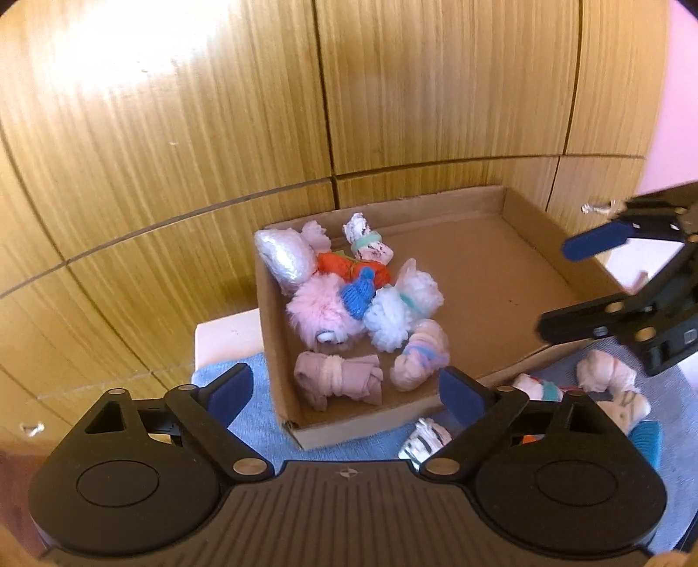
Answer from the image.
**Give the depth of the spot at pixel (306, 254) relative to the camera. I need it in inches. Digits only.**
11.2

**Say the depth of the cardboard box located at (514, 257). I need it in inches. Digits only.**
13.6

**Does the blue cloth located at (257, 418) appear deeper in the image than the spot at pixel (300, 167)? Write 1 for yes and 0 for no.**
0

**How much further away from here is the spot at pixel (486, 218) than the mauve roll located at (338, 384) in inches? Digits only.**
6.9

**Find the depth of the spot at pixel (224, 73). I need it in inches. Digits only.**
8.6

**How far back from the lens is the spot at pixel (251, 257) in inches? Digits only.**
14.5

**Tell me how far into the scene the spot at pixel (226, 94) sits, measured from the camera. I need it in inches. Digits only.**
9.2

